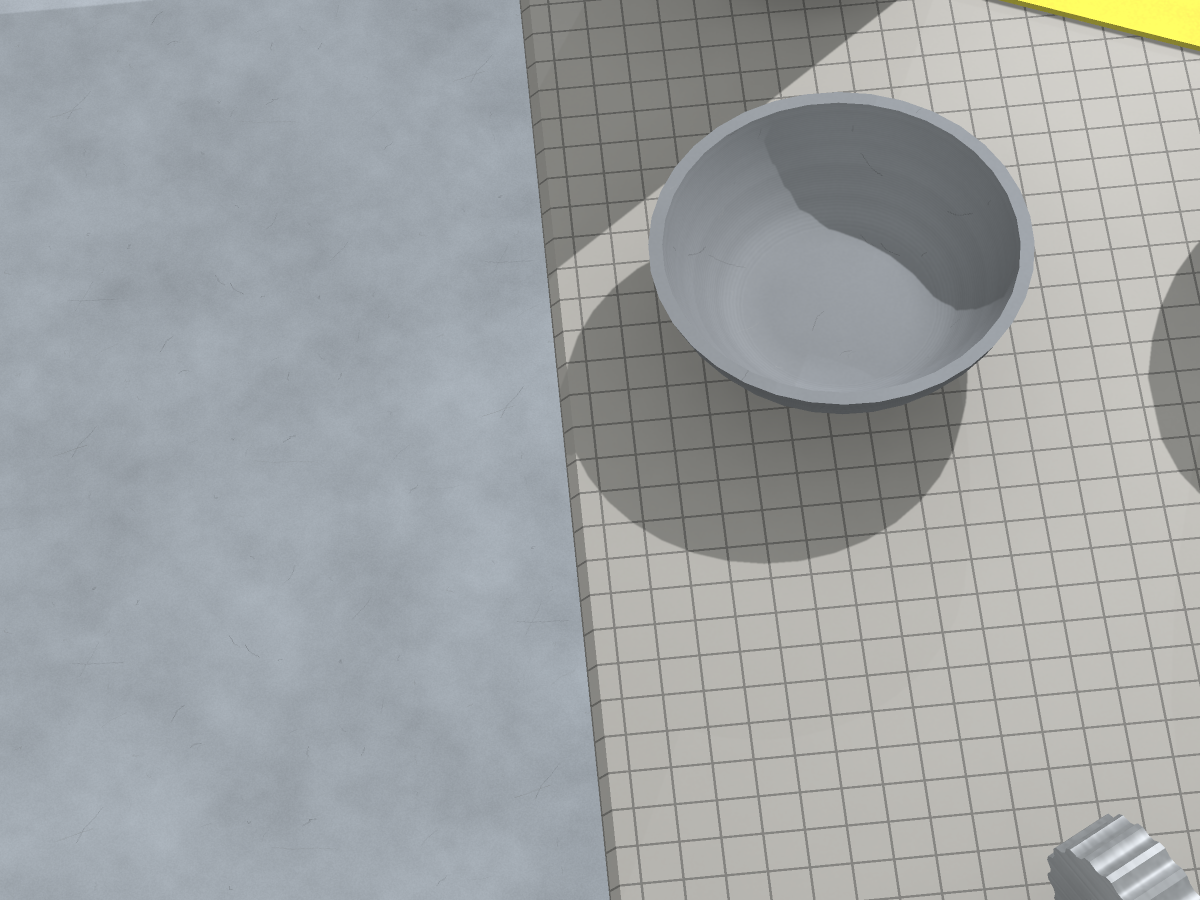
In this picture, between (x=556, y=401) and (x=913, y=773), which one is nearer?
(x=913, y=773)

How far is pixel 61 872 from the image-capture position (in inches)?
64.74

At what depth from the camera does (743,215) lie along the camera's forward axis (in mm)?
805

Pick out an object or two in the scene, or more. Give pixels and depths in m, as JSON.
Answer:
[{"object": "bowl", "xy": [841, 251], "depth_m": 0.807}]

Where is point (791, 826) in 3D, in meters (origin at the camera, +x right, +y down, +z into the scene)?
(0.039, 0.076, 0.735)

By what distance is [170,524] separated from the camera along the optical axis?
1743 millimetres

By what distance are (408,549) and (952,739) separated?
1.00 m

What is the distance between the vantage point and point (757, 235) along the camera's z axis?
807 mm

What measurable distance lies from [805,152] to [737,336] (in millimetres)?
46

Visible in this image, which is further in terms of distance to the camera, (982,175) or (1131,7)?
(1131,7)

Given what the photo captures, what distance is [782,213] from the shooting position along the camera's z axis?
809mm

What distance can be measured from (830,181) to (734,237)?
0.084 ft

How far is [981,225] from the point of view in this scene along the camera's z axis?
2.606 ft

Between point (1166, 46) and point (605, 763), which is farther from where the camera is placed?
point (1166, 46)

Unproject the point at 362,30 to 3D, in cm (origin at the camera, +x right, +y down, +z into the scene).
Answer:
(-12.4, -22.0, 190.5)

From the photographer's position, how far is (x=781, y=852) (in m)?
0.73

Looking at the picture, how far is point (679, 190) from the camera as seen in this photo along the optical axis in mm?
790

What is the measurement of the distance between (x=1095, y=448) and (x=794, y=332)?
0.230 feet
